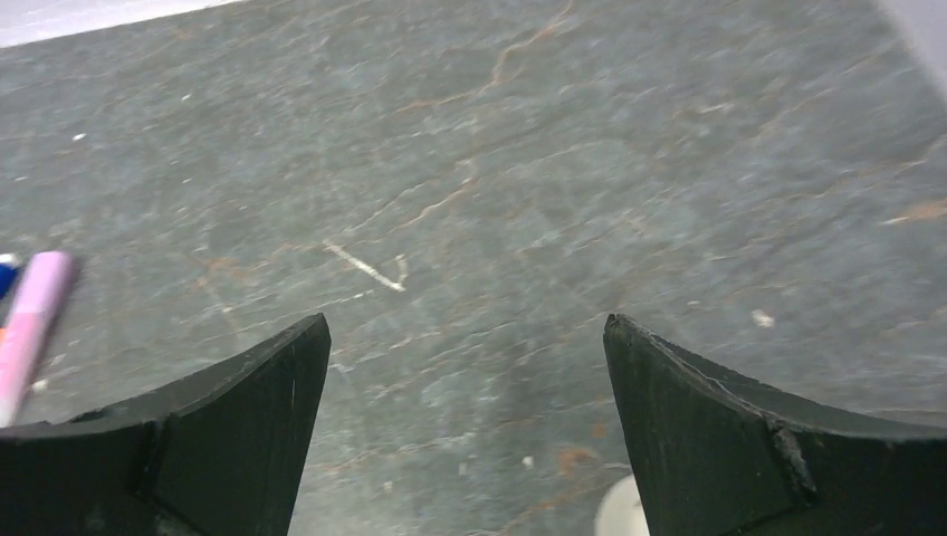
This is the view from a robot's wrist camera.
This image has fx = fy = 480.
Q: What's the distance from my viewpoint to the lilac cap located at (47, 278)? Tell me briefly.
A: 32.2 cm, roughly.
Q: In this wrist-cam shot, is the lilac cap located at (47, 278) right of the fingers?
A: No
